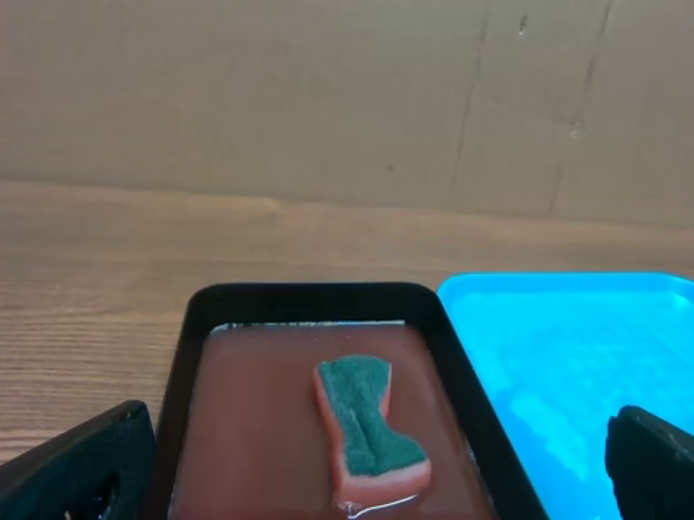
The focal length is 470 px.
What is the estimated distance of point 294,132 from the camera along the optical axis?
1.802ft

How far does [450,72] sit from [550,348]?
1.061 feet

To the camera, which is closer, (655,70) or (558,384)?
(558,384)

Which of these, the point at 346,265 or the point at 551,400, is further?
the point at 346,265

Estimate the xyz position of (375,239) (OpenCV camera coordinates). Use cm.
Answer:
(3.3, -2.4, 53.6)

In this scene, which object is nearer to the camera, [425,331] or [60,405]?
[60,405]

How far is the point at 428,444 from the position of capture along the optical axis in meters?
0.289

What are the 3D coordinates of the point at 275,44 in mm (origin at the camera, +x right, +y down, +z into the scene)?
(-75, -228, 500)

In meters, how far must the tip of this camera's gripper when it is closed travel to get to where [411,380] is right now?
0.252

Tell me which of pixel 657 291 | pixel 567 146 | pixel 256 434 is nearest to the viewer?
pixel 256 434

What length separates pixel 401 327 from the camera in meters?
0.390

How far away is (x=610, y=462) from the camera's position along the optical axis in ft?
0.299

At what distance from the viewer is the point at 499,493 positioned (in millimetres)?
258

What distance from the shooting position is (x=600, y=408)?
0.326 metres

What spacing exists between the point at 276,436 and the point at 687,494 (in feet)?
0.821

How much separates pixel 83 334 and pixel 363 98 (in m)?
0.363

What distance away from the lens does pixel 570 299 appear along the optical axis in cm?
45.0

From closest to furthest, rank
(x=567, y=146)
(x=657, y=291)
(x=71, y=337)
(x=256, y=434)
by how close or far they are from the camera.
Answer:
1. (x=256, y=434)
2. (x=71, y=337)
3. (x=657, y=291)
4. (x=567, y=146)

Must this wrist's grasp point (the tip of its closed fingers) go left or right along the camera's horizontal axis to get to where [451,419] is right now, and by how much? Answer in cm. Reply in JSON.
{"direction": "right", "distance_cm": 6.3}

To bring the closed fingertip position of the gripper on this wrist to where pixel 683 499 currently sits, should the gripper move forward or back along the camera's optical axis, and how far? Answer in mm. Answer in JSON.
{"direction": "back", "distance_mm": 27}

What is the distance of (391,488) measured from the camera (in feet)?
0.811

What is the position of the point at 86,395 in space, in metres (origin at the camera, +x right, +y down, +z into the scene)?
(-0.167, 0.087, 0.313)

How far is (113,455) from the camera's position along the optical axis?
0.282 ft

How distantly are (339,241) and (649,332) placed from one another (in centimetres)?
32.0

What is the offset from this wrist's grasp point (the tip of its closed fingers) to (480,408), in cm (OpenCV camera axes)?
(7.9, 6.1, 20.0)

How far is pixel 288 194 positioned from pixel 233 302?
24.8 cm
